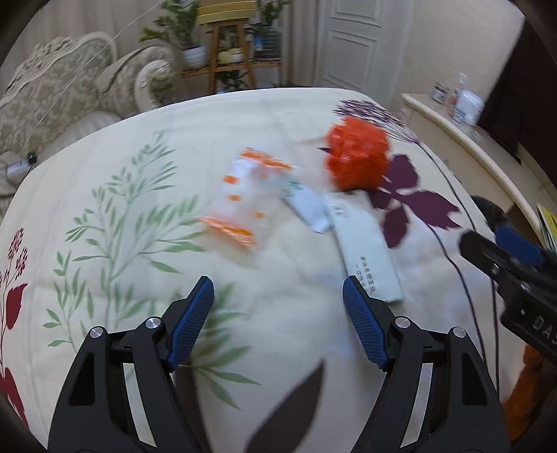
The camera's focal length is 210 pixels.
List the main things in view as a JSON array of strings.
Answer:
["gripper fingers", "floral tablecloth", "crumpled orange item", "white packet", "orange and white packet", "patterned sofa", "potted plants", "wooden stand"]
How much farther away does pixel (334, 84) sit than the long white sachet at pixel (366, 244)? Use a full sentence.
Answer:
Along the depth axis, pixel (334, 84) lies beyond the long white sachet at pixel (366, 244) by 1456 mm.
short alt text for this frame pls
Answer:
Gripper over small items on a floral tablecloth
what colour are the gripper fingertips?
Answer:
blue
